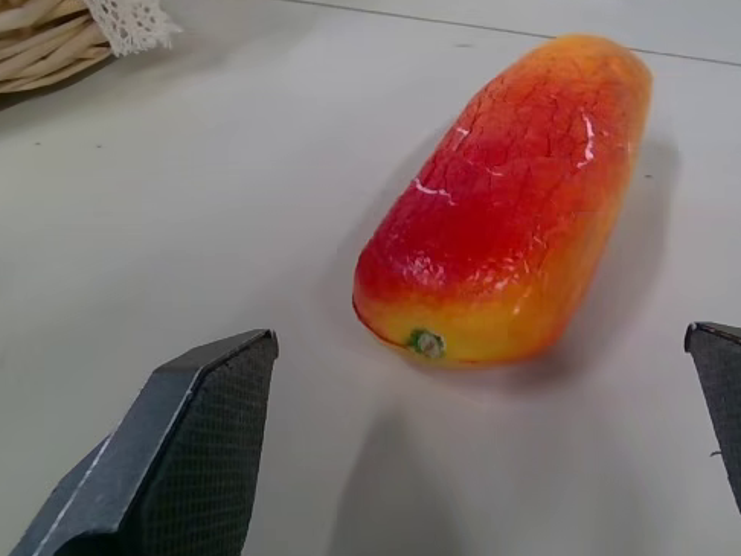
quick check: the red-yellow oval fruit or the woven wicker basket closer to cam?

the red-yellow oval fruit

The red-yellow oval fruit less wide than 4 cm?

no

Any idea how far the red-yellow oval fruit at column 476, row 268 is from the woven wicker basket at column 23, row 32 (cm)? A rough figure will do.

19 cm

